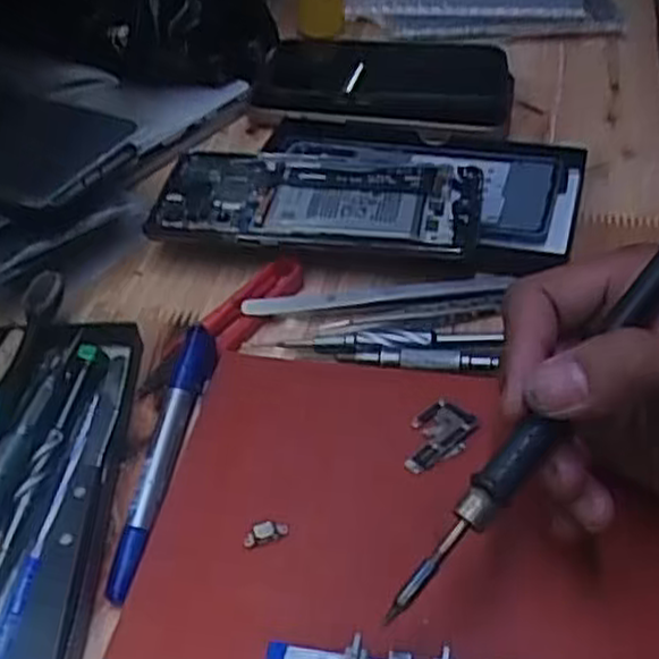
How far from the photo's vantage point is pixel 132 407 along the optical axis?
14.21 inches

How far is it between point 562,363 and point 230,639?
0.14 metres

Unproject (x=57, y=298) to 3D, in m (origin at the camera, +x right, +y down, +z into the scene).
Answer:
(-0.121, -0.013, 0.382)

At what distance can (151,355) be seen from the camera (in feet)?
1.26

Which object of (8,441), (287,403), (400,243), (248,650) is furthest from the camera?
(400,243)

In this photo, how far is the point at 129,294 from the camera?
0.42 m

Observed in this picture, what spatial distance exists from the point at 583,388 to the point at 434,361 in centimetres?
12.6

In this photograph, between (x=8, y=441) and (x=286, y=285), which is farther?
(x=286, y=285)

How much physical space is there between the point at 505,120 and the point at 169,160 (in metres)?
0.20

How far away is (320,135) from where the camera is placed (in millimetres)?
491

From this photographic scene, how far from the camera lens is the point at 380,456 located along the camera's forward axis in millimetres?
328

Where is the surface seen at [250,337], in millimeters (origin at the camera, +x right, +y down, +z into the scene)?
(-36, 4, 385)

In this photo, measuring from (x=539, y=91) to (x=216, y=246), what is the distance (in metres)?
0.29

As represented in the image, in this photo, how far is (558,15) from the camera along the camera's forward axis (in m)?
0.55

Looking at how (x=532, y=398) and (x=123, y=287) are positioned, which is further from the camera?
(x=123, y=287)

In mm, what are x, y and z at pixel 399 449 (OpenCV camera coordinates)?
(27, 47, 328)

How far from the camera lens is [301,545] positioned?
0.984ft

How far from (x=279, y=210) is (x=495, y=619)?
223 mm

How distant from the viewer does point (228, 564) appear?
0.30 m

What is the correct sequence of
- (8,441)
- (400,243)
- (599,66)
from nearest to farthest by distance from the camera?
(8,441) → (400,243) → (599,66)

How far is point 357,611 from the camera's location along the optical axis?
28.1 cm

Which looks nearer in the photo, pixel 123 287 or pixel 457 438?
pixel 457 438

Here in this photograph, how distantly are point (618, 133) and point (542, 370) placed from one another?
30.3 cm
